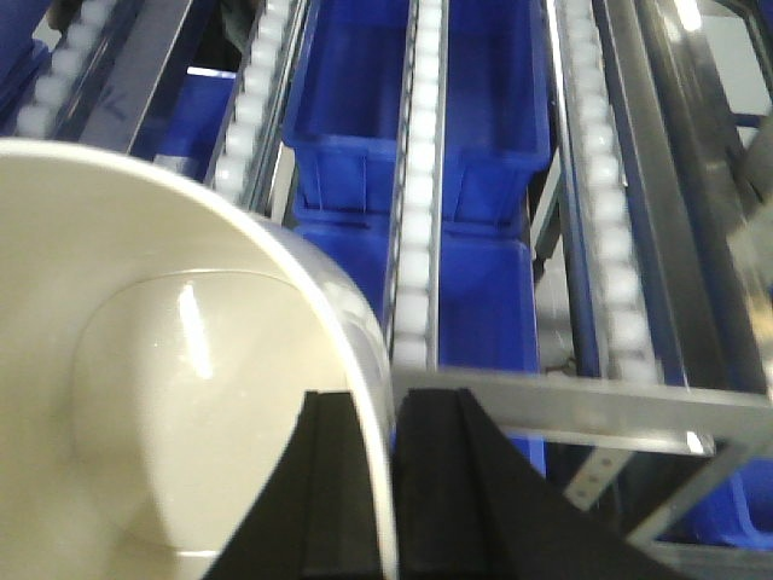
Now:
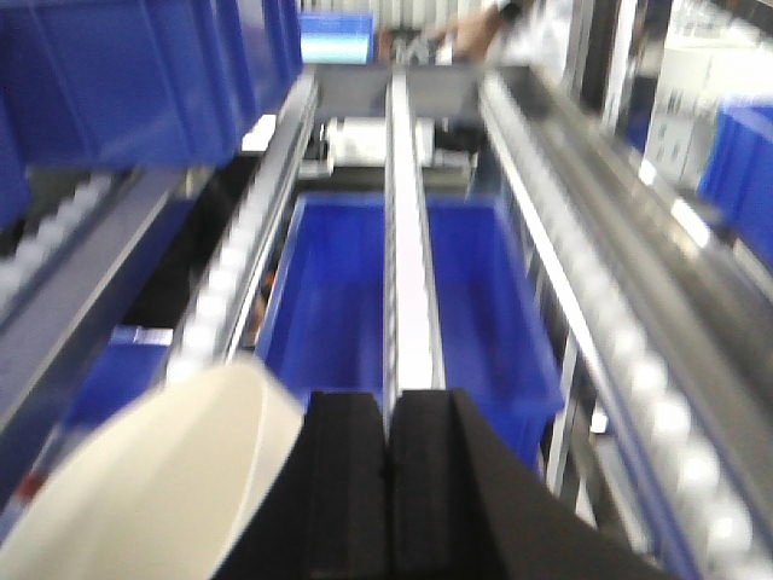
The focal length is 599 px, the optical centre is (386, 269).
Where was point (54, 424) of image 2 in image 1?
[158, 143]
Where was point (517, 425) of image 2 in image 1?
[508, 175]
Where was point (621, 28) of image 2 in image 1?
out of view
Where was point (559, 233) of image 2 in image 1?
[571, 7]
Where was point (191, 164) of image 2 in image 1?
out of view
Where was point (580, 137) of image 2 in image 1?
out of view
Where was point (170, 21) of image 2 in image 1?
out of view
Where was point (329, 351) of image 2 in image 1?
[352, 96]
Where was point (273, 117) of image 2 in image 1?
out of view
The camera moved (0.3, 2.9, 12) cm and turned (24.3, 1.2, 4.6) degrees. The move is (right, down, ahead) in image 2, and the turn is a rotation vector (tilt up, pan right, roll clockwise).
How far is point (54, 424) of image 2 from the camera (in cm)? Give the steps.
In image 1: (158, 143)
Lens distortion: small
Without the rotation = (158, 143) rotated by (-24.3, -1.2, -4.6) degrees = (142, 421)
Parallax in x = 142 - 54 = 88 px
Pixels from centre = 142 - 386 = -244 px
Depth = (focal length * move right - pixels from centre * move ahead) / parallax = (599 * 0.3 - (-244) * 12) / 88 = (179.7 - (-2928)) / 88 = 3107.7 / 88 = 35.3 cm
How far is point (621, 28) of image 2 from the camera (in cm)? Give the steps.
In image 1: out of view, so can't triangulate
Estimated depth ≈ 85.1 cm
